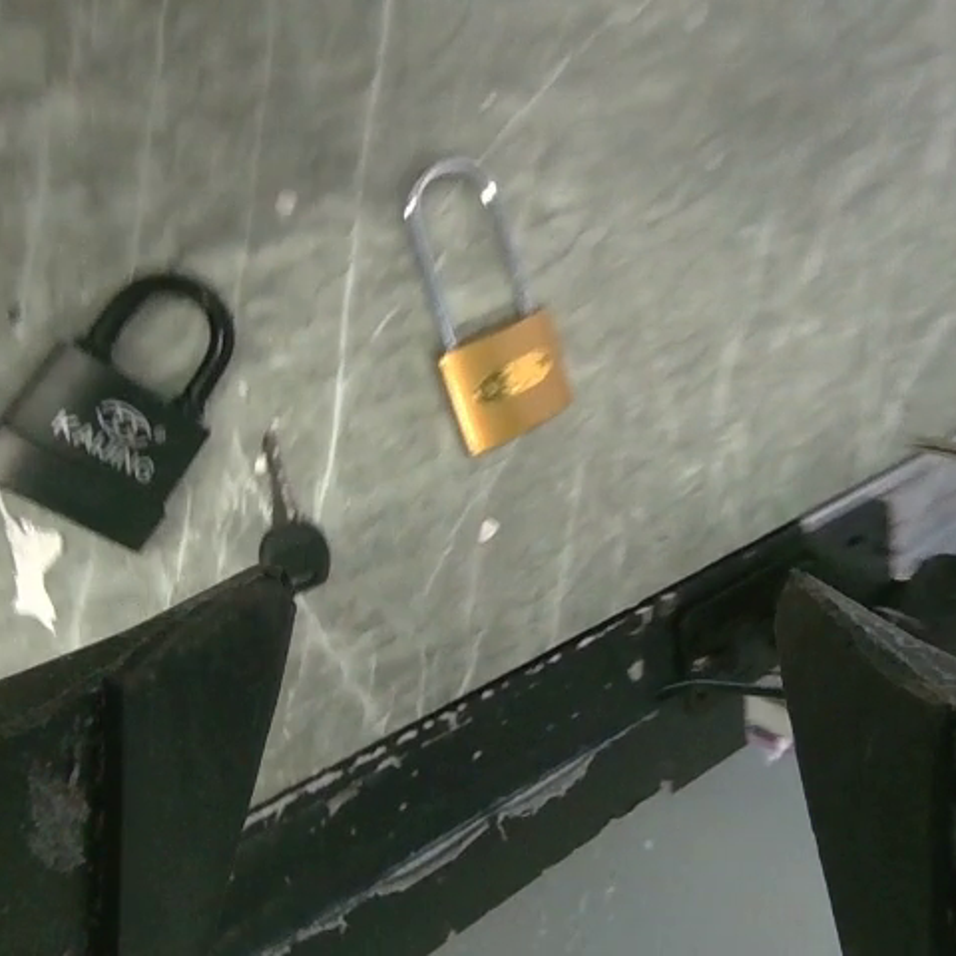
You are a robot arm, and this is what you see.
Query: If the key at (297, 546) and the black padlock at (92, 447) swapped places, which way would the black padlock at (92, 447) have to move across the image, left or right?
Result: Right.
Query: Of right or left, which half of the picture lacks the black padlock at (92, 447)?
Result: Right.
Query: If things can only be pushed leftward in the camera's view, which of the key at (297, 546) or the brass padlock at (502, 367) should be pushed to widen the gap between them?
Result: The key.
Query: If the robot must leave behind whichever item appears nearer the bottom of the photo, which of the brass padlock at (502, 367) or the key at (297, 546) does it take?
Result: The brass padlock.
